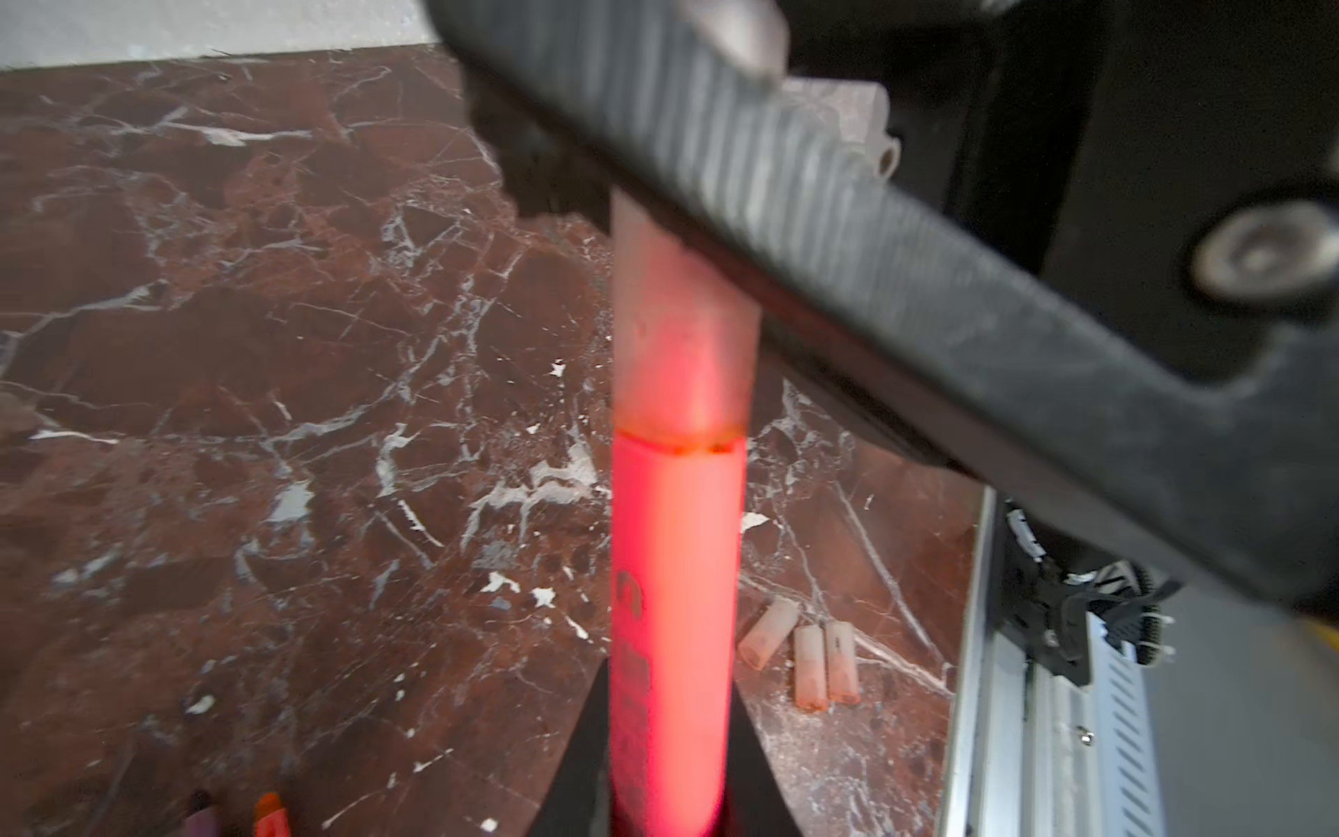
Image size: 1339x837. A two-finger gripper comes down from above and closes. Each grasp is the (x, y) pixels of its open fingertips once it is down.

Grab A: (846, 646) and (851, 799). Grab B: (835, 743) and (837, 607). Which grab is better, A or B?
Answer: B

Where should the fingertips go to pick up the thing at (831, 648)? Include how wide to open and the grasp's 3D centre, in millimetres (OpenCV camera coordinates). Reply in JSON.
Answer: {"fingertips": [[816, 595], [845, 751]], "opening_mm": 73, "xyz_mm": [89, 129, 259]}

